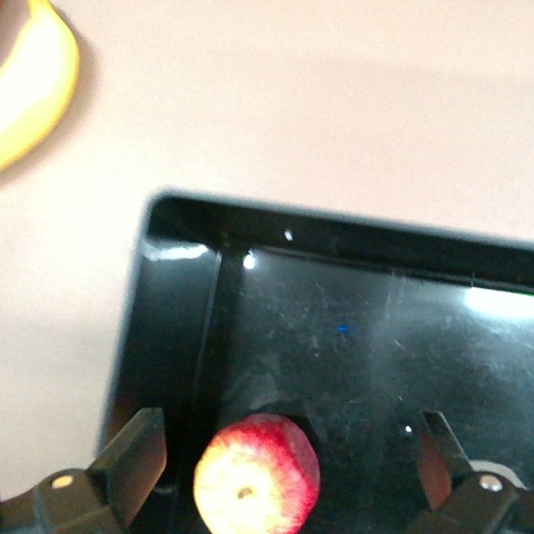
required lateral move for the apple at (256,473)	left
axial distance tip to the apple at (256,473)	0.056 meters
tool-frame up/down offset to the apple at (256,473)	0.048 meters down
